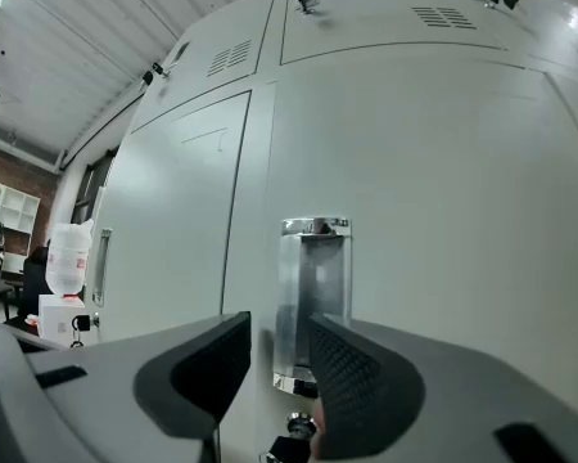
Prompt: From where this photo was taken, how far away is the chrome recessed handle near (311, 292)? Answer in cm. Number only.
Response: 11.6

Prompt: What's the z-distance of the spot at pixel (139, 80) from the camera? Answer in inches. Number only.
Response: 51.7

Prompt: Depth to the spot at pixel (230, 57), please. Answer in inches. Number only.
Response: 8.4

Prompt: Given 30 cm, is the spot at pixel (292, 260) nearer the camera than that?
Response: yes

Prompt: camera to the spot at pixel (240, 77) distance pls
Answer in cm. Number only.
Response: 18.9

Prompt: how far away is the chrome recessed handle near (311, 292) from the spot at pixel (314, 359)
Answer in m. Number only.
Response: 0.040

